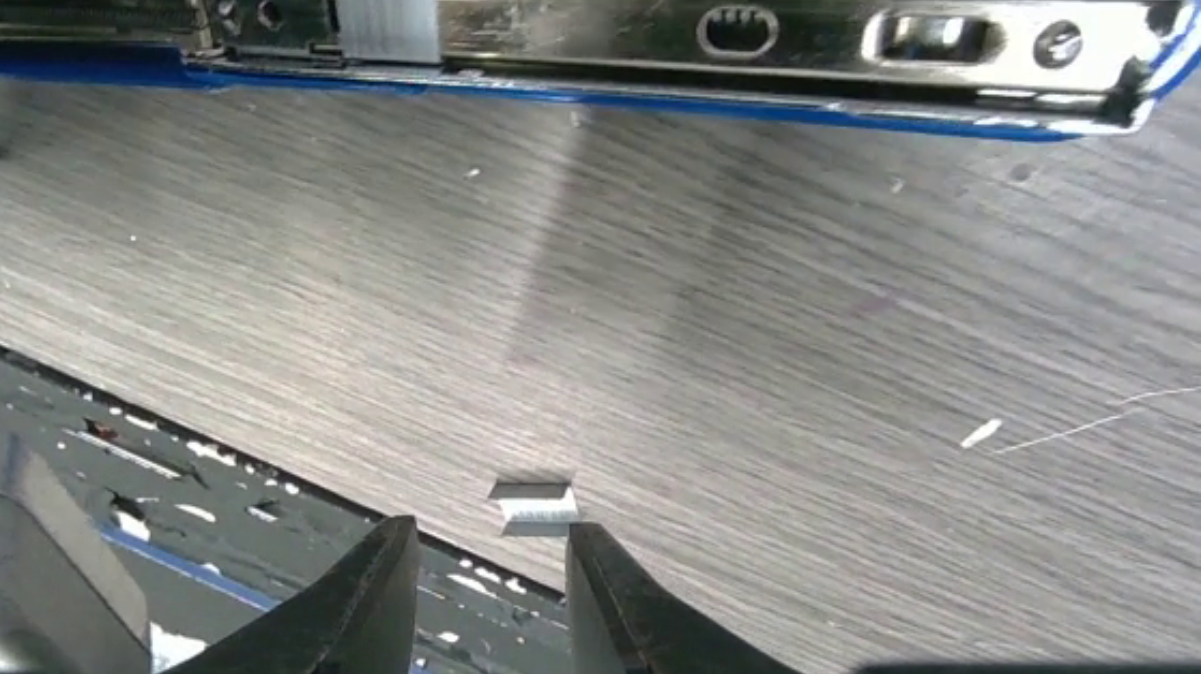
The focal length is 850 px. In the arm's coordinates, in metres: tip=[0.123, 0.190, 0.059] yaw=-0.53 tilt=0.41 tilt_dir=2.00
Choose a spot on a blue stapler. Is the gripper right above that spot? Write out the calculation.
Blue stapler: at (1025, 26)
Where the gripper would land: (571, 386)
Gap right in the image: about 0.060 m
Gap up in the image: about 0.084 m
Image right, in the arm's axes = (cos(yaw), sin(yaw)) = (cos(-0.53), sin(-0.53)) = (0.863, -0.506)
Image up, in the arm's axes = (-sin(yaw), cos(yaw)) = (0.506, 0.863)
Move = gap right * image right + gap up * image up = 0.060 * (0.863, -0.506) + 0.084 * (0.506, 0.863) = (0.094, 0.042) m
Goal = tip + move = (0.123, 0.190) + (0.094, 0.042) = (0.217, 0.232) m
Length of the move = sqrt(0.094^2 + 0.042^2) = 0.103 m
Lined up (within 0.02 m)? 0.103 >= 0.02, so no
